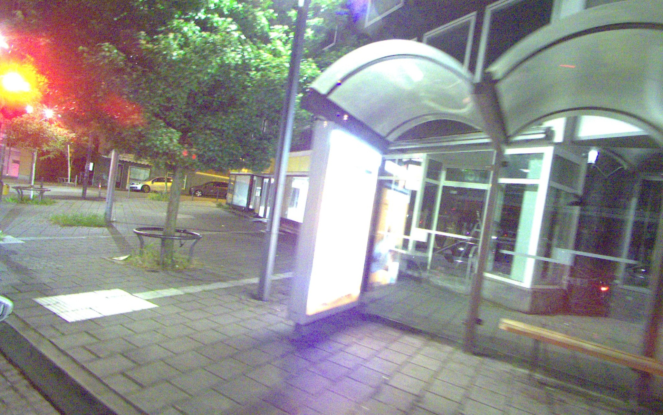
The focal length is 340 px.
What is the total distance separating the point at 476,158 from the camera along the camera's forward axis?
7.74 metres

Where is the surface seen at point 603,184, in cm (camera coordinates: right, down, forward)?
(520, -60, 656)

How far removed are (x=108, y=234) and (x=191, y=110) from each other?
5.03 metres

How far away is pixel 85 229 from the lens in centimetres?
940

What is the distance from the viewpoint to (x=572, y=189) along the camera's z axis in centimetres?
673

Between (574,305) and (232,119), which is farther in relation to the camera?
(574,305)

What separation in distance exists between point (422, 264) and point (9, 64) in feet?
32.3

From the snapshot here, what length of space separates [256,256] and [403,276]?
3.65 metres

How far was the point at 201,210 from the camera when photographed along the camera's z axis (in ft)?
64.6

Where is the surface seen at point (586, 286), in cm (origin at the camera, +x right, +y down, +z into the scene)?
(492, 130, 660)

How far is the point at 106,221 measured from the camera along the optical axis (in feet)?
35.8

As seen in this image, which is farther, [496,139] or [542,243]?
[542,243]

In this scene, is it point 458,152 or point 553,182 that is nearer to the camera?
point 553,182

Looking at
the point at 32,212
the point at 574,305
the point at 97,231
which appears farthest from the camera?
the point at 32,212

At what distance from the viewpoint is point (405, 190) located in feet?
32.0

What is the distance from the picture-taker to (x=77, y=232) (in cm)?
865

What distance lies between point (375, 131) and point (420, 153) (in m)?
5.00

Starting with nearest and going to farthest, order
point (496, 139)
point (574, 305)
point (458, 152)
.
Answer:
1. point (496, 139)
2. point (574, 305)
3. point (458, 152)

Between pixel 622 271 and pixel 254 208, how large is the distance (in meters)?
16.4

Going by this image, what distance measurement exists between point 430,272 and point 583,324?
3.43m

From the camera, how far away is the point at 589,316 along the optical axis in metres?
6.61

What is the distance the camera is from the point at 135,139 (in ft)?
16.8

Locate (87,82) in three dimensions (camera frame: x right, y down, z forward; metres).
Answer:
(-3.86, -2.02, 5.36)
